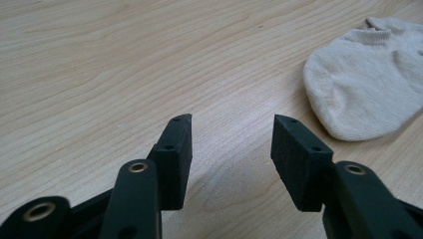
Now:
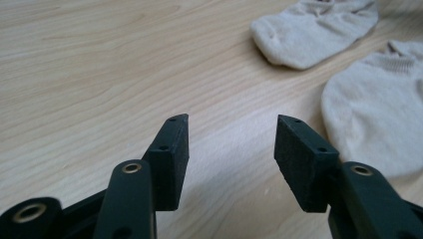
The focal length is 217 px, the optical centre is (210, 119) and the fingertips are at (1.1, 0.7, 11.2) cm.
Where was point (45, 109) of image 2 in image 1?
[33, 97]
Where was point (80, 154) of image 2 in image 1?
[71, 137]
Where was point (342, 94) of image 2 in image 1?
[323, 67]
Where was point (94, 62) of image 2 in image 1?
[80, 51]
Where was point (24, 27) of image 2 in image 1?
[5, 21]
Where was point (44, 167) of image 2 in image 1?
[36, 151]
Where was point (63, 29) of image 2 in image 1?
[46, 22]
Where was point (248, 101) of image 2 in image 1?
[235, 79]
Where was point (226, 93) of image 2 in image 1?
[213, 73]
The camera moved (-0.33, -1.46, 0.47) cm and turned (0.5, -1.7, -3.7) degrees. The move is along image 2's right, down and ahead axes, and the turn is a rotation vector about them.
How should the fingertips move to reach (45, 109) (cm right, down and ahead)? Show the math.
Same point in image 1: (33, 97)
Lens distortion: small
With the camera's turn undone = (33, 97) rotated by (-0.5, 1.7, 3.7) degrees = (45, 89)
Parallax in y = 89 - 109 = -20 px
Pixels from centre = 89 - 119 = -30 px
Depth = (focal length * move down - pixels from centre * move ahead) / parallax = (217 * (-1.46) - (-30) * 0.47) / (-20) = (-316.82 - (-14.1)) / (-20) = -302.72 / (-20) = 15.1 cm
Right of the camera = (x - centre x) * depth / focal length = (45 - 210) * 15.1 / 217 = -11.5 cm
Down from the camera = (y - centre y) * depth / focal length = (109 - 119) * 15.1 / 217 = -0.7 cm
Offset = (right, down, depth) - fingertips = (-11.5, -0.7, 15.1) - (1.1, 0.7, 11.2) = (-12.6, -1.4, 3.9) cm
Is that point where the fingertips would close? no
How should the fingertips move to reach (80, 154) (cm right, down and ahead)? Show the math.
Same point in image 1: (71, 137)
Lens distortion: small
With the camera's turn undone = (71, 137) rotated by (-0.5, 1.7, 3.7) degrees = (79, 130)
Parallax in y = 130 - 154 = -24 px
Pixels from centre = 130 - 119 = 11 px
Depth = (focal length * move down - pixels from centre * move ahead) / parallax = (217 * (-1.46) - 11 * 0.47) / (-24) = (-316.82 - 5.17) / (-24) = -321.99 / (-24) = 13.4 cm
Right of the camera = (x - centre x) * depth / focal length = (80 - 210) * 13.4 / 217 = -8.0 cm
Down from the camera = (y - centre y) * depth / focal length = (154 - 119) * 13.4 / 217 = 2.2 cm
Offset = (right, down, depth) - fingertips = (-8.0, 2.2, 13.4) - (1.1, 0.7, 11.2) = (-9.1, 1.5, 2.2) cm
Is that point where the fingertips would close? no
